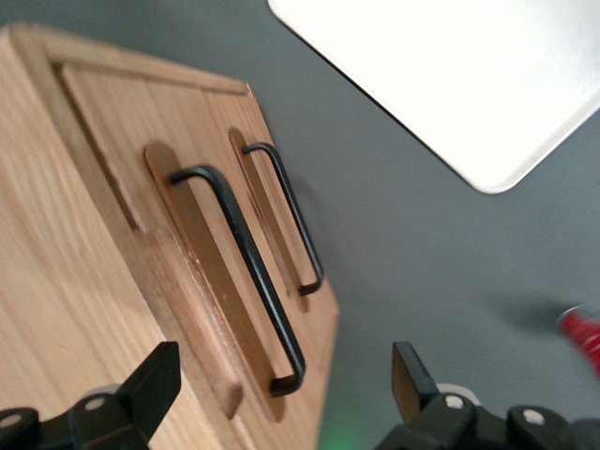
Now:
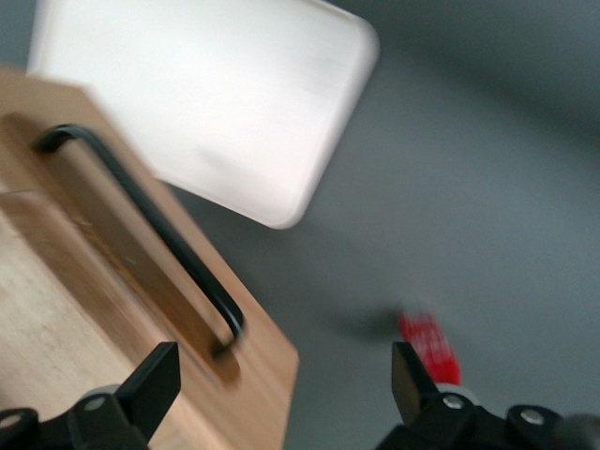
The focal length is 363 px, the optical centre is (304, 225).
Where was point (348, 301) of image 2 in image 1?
[517, 290]
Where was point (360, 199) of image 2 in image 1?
[585, 194]
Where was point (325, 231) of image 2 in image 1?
[531, 214]
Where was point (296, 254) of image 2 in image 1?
[488, 228]
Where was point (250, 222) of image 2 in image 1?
[456, 181]
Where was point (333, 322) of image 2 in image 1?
[490, 306]
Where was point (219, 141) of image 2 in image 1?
[466, 85]
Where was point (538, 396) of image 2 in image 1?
out of view
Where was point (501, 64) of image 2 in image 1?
out of view
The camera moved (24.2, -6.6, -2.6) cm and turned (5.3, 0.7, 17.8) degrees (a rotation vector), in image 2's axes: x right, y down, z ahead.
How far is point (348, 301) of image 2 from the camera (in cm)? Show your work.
Same point in image 1: (517, 290)
Lens distortion: small
With the camera's turn undone = (517, 290) rotated by (-5.3, -0.7, -17.8) degrees = (529, 256)
Shift in x = 529 − 348 = 181 px
Pixels from centre = 529 − 304 = 225 px
Depth = (focal length × move right − pixels from centre × move ahead) / shift = (363 × 24.2 − 225 × (-2.6)) / 181 = (8784.6 − (-585)) / 181 = 9369.6 / 181 = 51.8 cm
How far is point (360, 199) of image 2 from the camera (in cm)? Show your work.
Same point in image 1: (585, 194)
Lens distortion: small
With the camera's turn undone = (585, 194) rotated by (-5.3, -0.7, -17.8) degrees = (557, 146)
Shift in x = 557 − 360 = 197 px
Pixels from centre = 557 − 304 = 253 px
Depth = (focal length × move right − pixels from centre × move ahead) / shift = (363 × 24.2 − 253 × (-2.6)) / 197 = (8784.6 − (-657.8)) / 197 = 9442.4 / 197 = 47.9 cm
